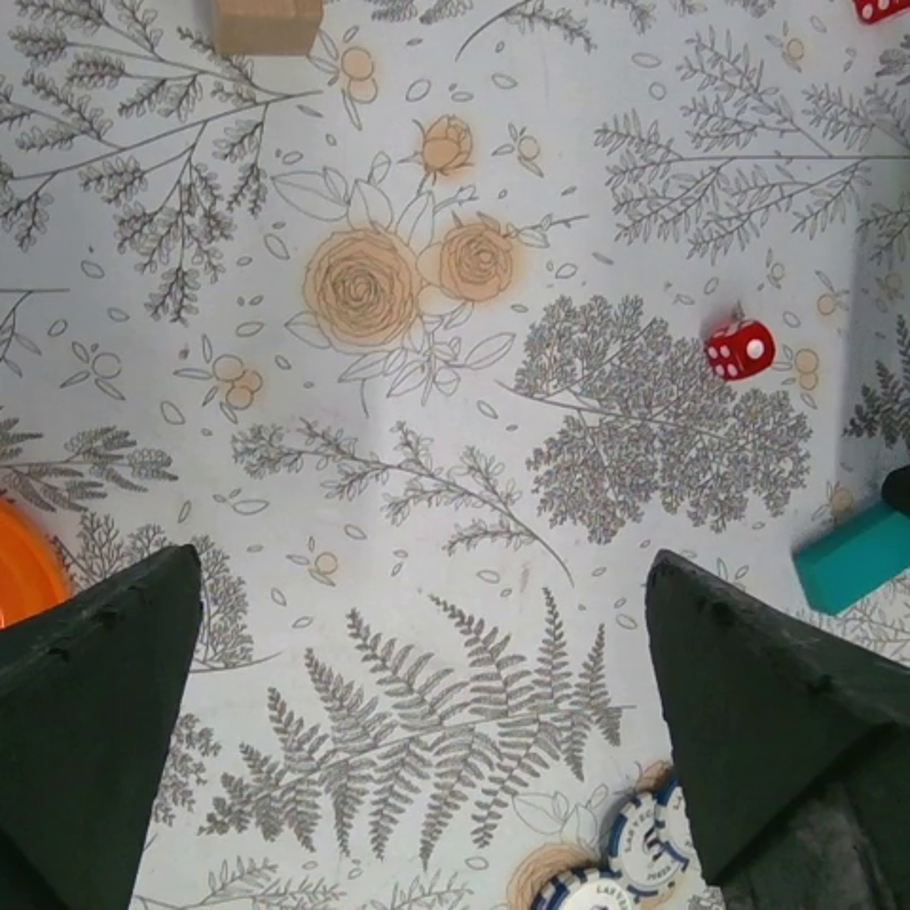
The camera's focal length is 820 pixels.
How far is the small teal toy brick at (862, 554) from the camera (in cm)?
31.6
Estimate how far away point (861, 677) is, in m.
0.09
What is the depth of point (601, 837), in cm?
31.7
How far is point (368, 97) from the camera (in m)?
0.27
